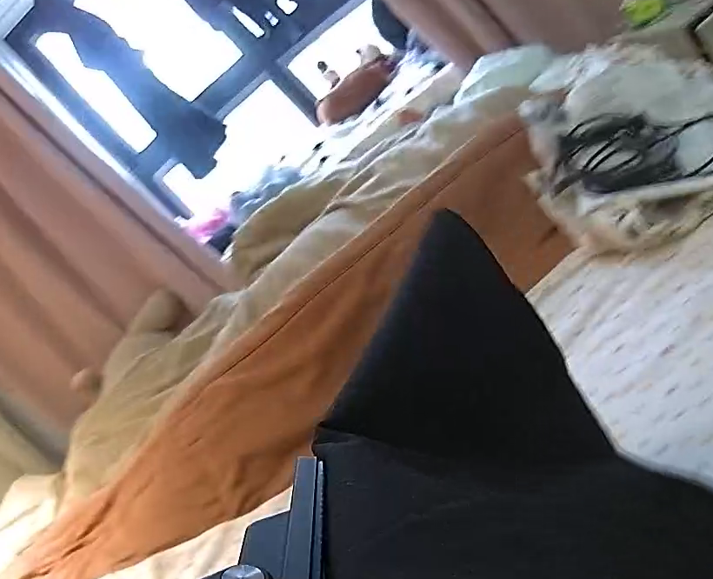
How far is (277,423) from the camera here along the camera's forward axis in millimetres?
831

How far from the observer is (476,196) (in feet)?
2.685

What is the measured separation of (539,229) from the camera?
0.791 meters

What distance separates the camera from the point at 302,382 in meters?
0.838

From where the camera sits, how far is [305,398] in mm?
832

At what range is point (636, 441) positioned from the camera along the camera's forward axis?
387 millimetres

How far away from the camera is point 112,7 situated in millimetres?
1955

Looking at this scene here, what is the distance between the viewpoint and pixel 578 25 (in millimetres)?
1367

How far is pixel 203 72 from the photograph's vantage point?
209.3cm
